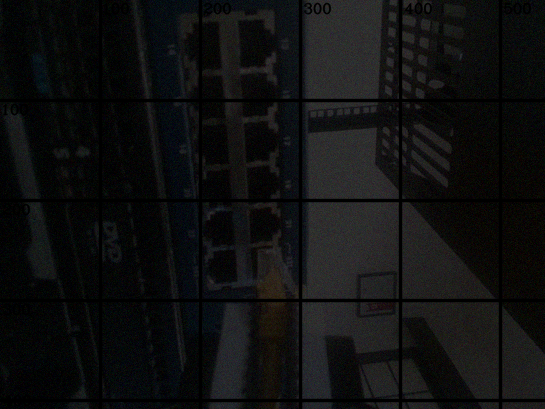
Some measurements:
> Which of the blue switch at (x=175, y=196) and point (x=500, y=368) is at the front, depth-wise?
The blue switch at (x=175, y=196)
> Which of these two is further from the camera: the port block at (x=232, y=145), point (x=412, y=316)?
Point (x=412, y=316)
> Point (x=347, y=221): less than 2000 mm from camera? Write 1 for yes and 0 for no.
0
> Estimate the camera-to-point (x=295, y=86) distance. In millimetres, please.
150 mm
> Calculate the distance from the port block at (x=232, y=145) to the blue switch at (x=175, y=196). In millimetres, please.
23 mm
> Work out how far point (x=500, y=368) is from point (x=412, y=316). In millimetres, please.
652 mm
